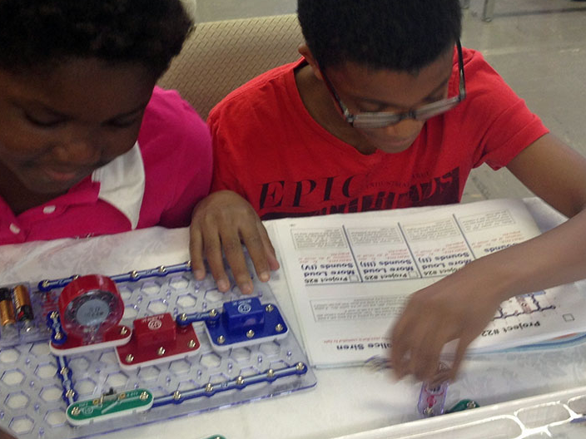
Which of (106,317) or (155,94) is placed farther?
(155,94)

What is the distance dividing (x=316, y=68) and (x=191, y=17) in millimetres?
238

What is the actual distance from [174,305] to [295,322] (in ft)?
0.42

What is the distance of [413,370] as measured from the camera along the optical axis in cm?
78

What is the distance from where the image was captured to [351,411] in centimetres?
78

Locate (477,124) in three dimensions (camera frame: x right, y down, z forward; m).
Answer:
(0.25, -0.13, 1.15)

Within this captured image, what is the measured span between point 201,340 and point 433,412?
0.23 meters

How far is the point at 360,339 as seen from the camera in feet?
2.80

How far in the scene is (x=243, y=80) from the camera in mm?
1297

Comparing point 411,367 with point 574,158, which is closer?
point 411,367

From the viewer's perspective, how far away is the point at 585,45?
328 centimetres

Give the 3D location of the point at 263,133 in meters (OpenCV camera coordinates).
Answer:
(-0.04, -0.12, 1.14)

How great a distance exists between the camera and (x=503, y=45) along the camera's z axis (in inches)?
126

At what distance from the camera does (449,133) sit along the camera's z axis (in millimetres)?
1151

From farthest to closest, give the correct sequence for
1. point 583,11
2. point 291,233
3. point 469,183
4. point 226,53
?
point 583,11, point 469,183, point 226,53, point 291,233

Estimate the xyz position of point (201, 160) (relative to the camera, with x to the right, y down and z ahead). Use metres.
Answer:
(-0.12, -0.08, 1.07)

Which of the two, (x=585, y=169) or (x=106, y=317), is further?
(x=585, y=169)

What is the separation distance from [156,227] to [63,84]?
0.30m

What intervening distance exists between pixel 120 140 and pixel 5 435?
0.30 m

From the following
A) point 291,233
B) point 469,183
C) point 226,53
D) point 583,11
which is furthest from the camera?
point 583,11

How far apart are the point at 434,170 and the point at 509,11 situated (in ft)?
8.43

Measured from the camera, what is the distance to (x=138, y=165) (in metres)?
0.99

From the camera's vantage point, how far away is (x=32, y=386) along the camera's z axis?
0.74 m
